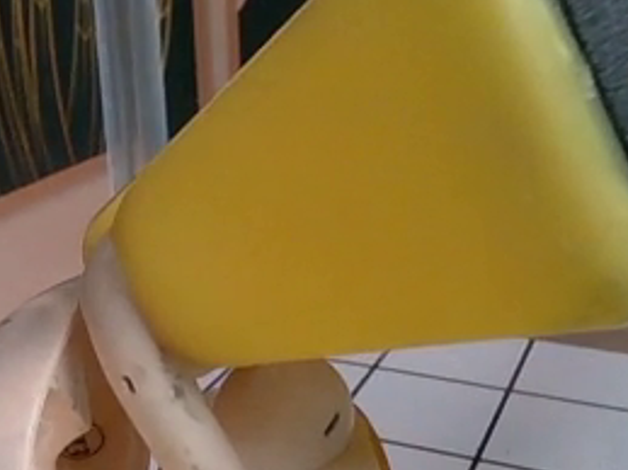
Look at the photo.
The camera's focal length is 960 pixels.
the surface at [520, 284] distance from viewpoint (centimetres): 6.8
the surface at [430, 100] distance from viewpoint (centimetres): 6.7
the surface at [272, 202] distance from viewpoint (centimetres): 7.1
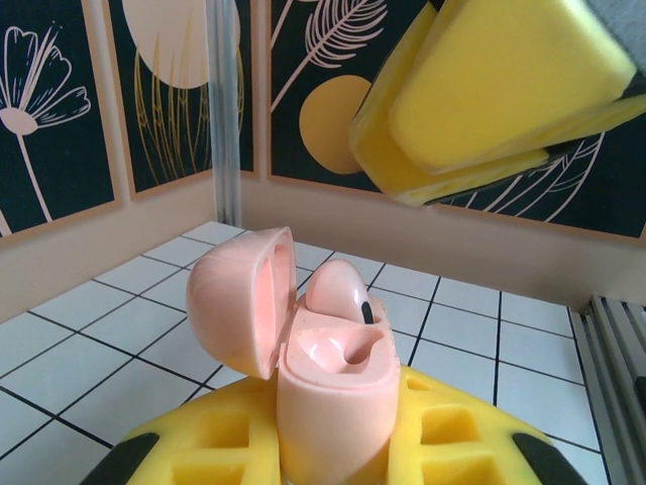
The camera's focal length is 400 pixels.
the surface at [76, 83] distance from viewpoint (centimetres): 54.1
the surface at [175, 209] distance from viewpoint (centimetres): 77.4
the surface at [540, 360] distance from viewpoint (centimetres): 50.9
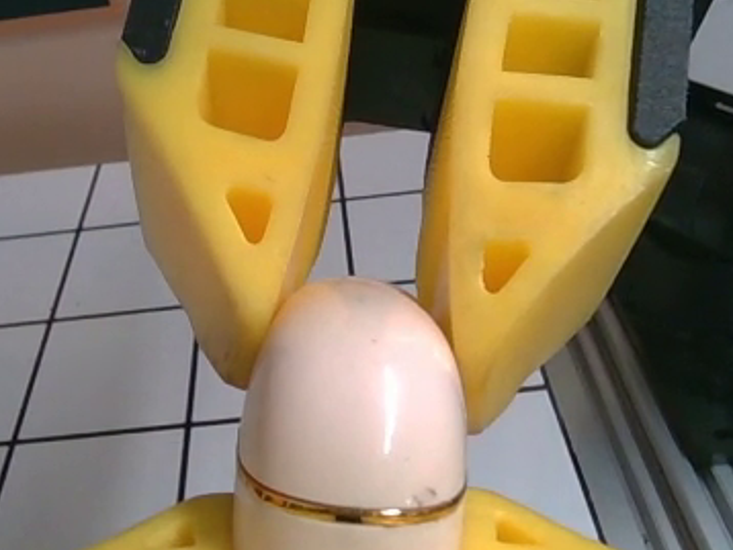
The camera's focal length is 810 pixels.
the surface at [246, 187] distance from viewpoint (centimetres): 8.9
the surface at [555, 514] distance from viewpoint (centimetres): 39.2
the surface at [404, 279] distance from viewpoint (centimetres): 53.0
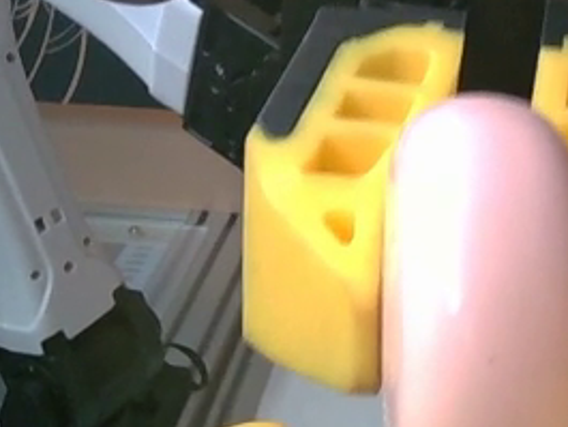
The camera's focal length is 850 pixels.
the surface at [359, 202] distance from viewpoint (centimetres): 11.2
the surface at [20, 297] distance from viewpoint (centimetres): 48.5
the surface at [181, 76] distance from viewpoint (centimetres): 30.1
